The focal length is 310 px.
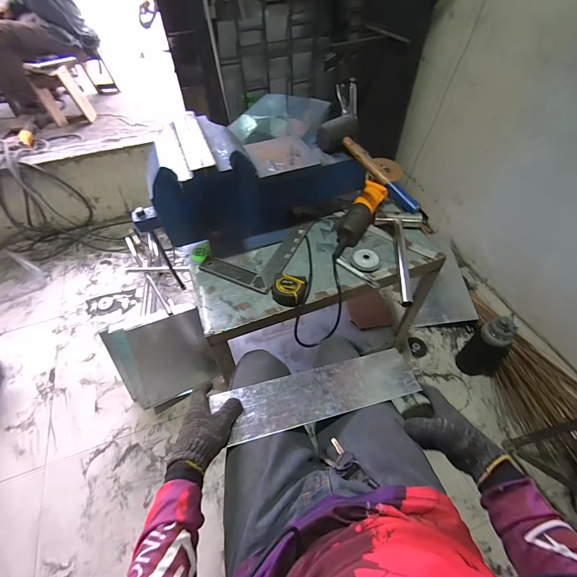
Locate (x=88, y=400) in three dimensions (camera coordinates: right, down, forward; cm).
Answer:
(-71.2, 39.8, 111.3)

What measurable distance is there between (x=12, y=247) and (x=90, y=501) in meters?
1.384

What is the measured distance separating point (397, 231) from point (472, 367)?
2.112ft

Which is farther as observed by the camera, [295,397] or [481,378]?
[481,378]

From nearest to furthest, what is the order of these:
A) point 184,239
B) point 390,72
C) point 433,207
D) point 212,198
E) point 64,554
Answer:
point 212,198 → point 184,239 → point 64,554 → point 390,72 → point 433,207

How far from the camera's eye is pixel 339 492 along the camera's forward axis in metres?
0.445

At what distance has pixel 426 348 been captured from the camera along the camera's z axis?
3.942ft

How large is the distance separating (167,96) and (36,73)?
29.39 inches

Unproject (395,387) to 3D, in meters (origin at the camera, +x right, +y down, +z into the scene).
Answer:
(0.197, 0.183, 0.577)

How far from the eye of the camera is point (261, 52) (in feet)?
4.806

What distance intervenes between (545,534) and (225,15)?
71.22 inches

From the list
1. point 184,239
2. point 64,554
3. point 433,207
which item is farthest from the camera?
point 433,207

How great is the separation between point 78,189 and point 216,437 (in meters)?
1.601

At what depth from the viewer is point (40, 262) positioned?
1.532 metres

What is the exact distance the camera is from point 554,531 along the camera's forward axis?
370 millimetres

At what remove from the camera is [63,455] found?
100.5cm

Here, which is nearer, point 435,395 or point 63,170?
point 435,395

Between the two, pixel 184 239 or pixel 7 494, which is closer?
pixel 184 239

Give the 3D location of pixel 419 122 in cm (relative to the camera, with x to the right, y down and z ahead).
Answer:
(60.7, -77.3, 145.4)

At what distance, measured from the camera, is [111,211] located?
5.561ft

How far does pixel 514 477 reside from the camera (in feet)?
1.417

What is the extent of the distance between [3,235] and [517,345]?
7.601 ft

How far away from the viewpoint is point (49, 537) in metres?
0.870
